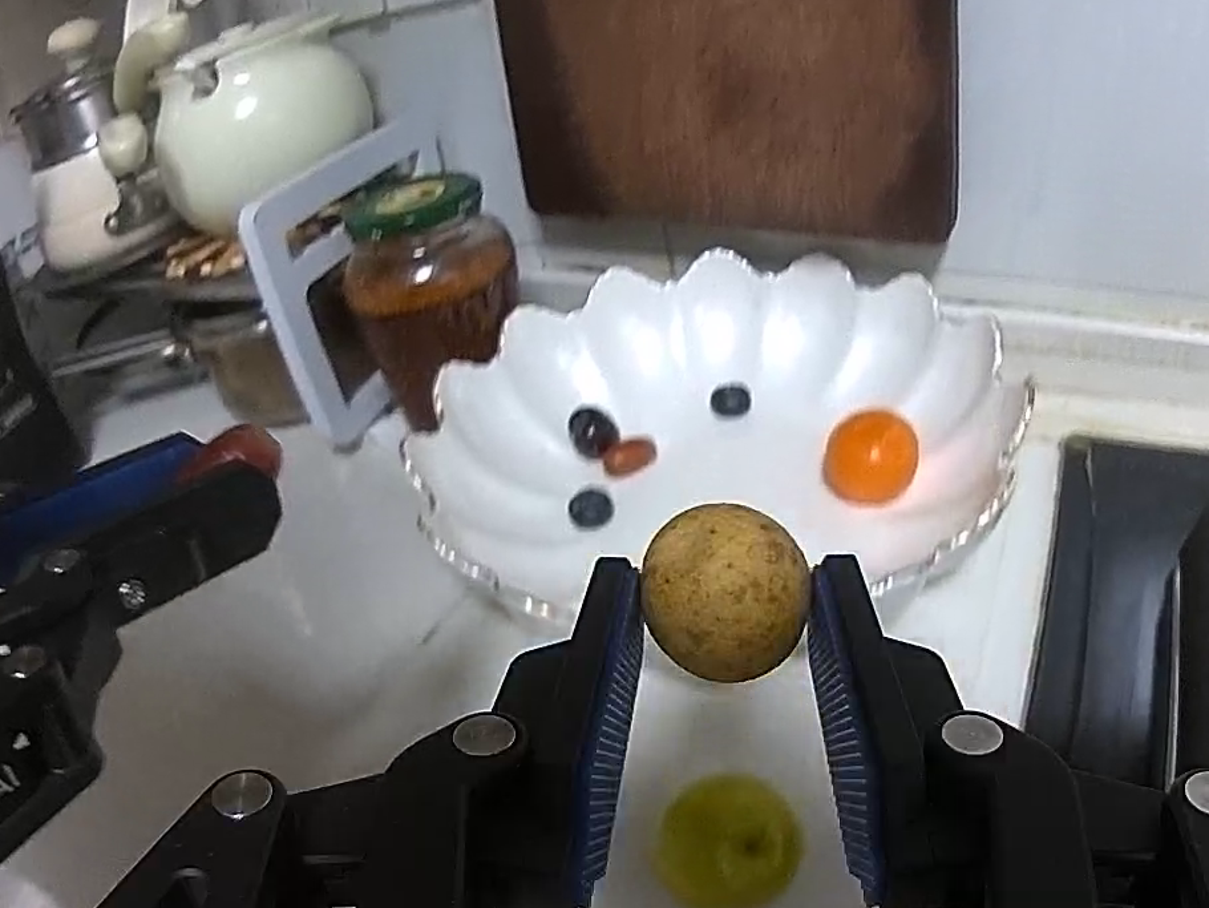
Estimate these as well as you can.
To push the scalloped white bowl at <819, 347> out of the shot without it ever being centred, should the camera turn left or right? Left.
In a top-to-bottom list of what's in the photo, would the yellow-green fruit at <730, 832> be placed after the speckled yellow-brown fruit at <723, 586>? Yes.
